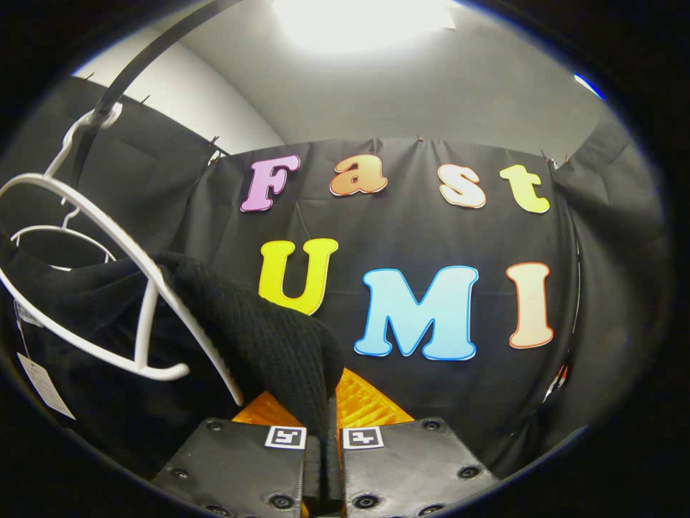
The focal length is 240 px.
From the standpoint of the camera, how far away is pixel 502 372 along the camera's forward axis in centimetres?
45.7

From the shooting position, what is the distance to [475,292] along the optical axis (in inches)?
22.85

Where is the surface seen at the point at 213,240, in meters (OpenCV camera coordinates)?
(-0.591, -0.098, 0.913)

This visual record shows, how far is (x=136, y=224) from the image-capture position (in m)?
0.785

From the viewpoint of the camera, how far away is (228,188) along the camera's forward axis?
1.019 m

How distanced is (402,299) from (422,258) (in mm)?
155

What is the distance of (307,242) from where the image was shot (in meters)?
0.805

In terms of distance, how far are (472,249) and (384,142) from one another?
0.642 m

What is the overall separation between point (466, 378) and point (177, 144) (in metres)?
1.791

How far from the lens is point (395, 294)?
2.115 ft

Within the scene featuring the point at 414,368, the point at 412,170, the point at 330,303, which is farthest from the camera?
the point at 412,170

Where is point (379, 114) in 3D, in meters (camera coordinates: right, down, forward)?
(0.442, -1.887, 2.144)

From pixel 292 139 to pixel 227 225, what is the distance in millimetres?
2578

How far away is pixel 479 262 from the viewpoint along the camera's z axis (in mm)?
614

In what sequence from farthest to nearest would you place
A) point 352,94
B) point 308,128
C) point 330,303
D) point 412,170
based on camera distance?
point 308,128 → point 352,94 → point 412,170 → point 330,303

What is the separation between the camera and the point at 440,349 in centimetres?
54.0

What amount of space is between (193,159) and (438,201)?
135.7cm

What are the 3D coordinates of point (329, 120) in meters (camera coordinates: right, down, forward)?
(-0.142, -1.947, 2.372)

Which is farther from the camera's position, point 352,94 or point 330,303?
point 352,94

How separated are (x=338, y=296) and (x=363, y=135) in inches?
104.85

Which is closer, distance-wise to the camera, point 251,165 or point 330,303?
point 330,303

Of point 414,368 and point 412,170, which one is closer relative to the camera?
point 414,368

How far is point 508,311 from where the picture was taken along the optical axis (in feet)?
1.721
